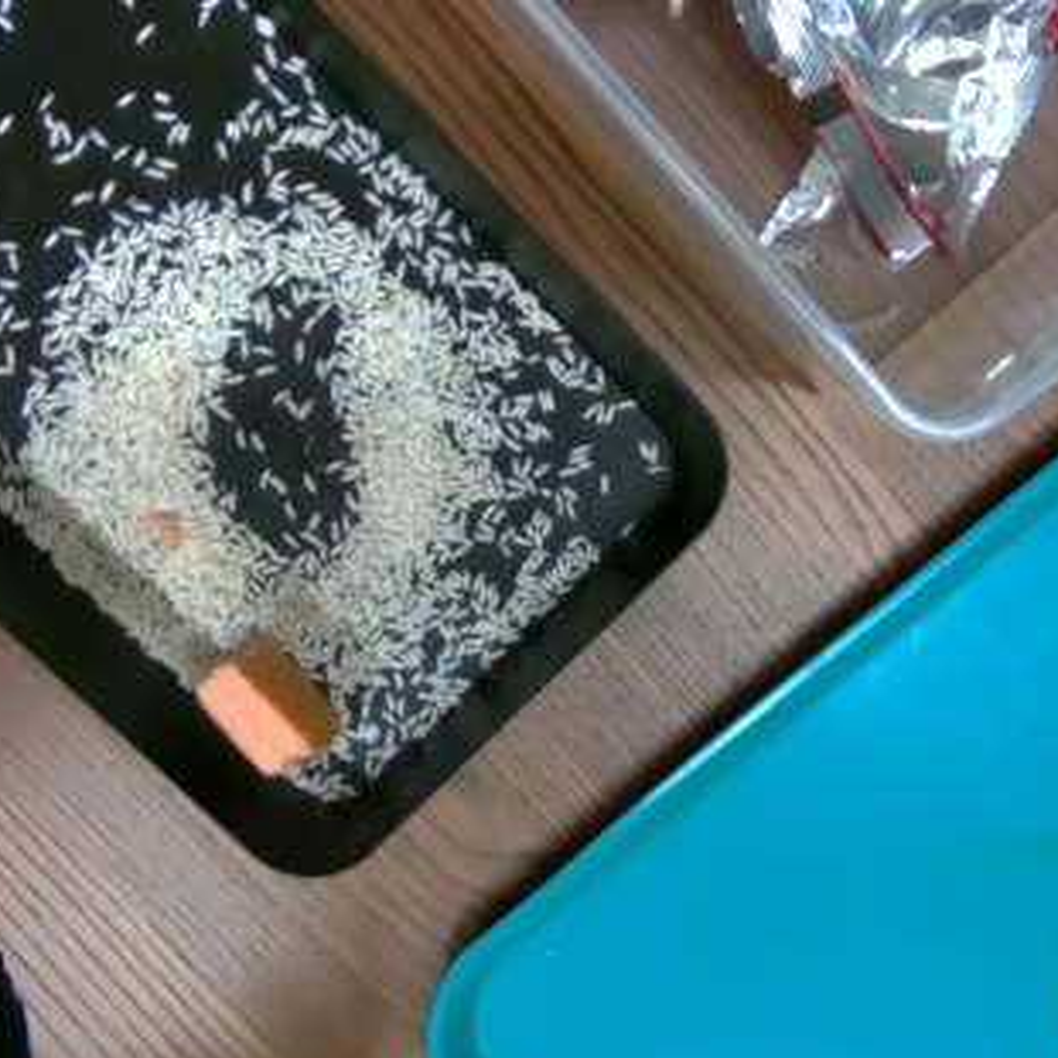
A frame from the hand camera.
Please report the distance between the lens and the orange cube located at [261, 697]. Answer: 32.2 centimetres.
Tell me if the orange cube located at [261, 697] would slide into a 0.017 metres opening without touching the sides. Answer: No.
